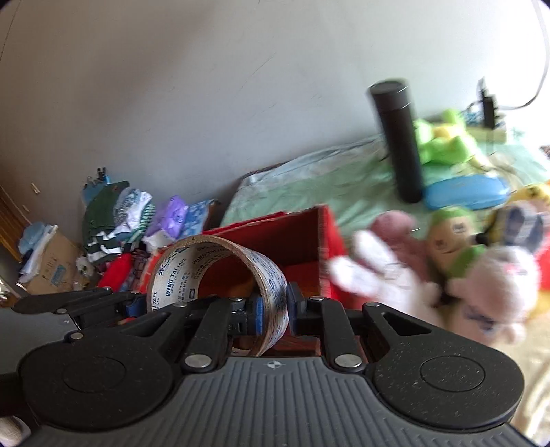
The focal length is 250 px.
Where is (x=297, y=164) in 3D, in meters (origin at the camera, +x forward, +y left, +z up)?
(0.634, -0.055, 0.145)

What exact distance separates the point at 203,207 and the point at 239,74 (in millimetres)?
393

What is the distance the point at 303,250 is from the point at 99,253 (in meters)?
0.71

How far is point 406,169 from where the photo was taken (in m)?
0.36

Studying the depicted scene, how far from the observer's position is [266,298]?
109 mm

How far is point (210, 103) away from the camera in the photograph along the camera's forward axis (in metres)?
0.61

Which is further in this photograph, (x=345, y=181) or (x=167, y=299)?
(x=345, y=181)

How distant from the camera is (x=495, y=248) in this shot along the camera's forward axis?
170 millimetres

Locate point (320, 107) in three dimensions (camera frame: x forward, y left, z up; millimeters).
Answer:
(569, -110, 277)

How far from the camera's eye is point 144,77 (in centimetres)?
57.1

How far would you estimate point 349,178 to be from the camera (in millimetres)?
507

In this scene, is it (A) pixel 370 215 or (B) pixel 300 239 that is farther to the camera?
(A) pixel 370 215

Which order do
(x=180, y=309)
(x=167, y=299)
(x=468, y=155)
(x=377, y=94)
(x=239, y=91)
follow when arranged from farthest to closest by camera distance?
(x=239, y=91), (x=468, y=155), (x=377, y=94), (x=167, y=299), (x=180, y=309)

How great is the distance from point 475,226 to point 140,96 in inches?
32.84

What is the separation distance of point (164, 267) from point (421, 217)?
376mm

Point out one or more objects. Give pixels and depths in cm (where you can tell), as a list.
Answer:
- green plush (443, 141): 36.7 cm
- blue case (468, 193): 31.1 cm
- tape roll (213, 265)
- red box (292, 237): 33.2 cm
- tall black flask (399, 141): 33.1 cm

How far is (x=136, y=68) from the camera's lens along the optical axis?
0.55 metres

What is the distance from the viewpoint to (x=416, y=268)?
0.28 metres
